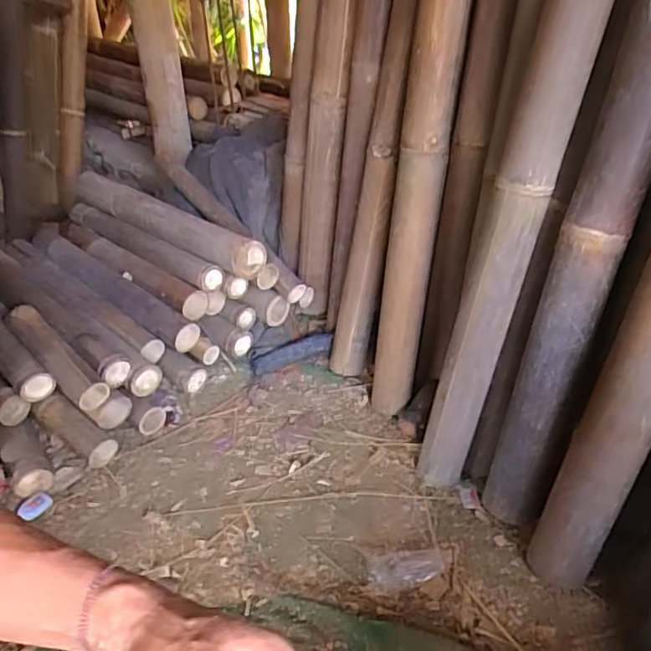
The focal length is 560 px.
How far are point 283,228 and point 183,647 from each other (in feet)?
3.717

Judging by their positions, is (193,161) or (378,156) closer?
(378,156)

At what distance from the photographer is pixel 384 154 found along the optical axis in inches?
39.63

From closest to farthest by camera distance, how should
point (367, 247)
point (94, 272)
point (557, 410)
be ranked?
point (557, 410), point (367, 247), point (94, 272)

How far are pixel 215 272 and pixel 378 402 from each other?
0.417m

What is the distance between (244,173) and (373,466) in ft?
2.507

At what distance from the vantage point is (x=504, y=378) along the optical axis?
87.4 cm

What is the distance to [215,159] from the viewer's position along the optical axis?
136.1cm

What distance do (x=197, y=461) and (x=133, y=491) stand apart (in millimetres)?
113

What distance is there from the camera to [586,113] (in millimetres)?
696

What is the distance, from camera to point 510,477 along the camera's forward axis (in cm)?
84.5

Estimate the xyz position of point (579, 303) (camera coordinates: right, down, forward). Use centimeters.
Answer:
(32.5, -2.8, 71.8)

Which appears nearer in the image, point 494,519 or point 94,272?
point 494,519

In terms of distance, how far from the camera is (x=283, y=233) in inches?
52.92

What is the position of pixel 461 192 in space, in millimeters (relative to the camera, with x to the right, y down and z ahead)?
(225, -221, 928)

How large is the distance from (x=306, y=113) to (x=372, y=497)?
2.545 feet

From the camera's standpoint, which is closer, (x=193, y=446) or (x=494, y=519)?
(x=494, y=519)

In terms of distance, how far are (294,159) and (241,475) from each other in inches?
27.19

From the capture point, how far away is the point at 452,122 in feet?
2.911

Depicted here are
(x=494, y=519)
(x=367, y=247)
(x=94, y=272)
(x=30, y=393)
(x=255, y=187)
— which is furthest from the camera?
(x=255, y=187)

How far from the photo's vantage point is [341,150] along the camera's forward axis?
1137 millimetres

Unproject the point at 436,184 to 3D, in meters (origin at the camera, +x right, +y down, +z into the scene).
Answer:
(0.182, -0.232, 0.923)

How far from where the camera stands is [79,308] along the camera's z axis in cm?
113.0
